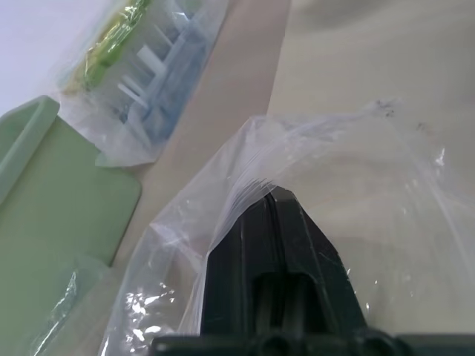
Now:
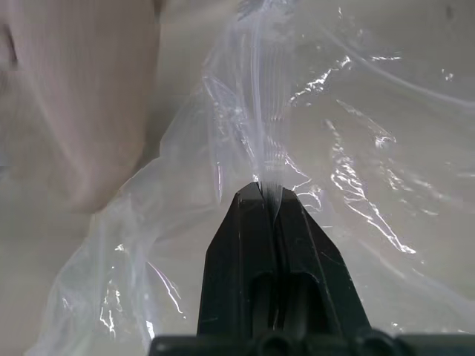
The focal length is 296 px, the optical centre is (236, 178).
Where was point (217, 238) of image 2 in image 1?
on the gripper
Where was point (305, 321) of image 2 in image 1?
on the gripper
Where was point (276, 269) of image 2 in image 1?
on the gripper
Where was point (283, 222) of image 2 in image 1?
on the gripper
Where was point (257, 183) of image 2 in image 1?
moved
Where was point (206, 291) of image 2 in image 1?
on the gripper
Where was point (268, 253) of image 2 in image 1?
on the gripper
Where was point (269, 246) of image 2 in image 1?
on the gripper
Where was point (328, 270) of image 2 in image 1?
on the gripper
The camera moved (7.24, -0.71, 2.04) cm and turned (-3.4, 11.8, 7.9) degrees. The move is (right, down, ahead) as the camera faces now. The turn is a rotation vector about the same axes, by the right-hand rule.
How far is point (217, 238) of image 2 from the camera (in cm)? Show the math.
Same point in image 1: it moves with the camera, so can't triangulate
Depth by eye ≈ 7.0 cm
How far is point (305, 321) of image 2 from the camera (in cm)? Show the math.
Same point in image 1: it moves with the camera, so can't triangulate
Depth by eye ≈ 6.3 cm
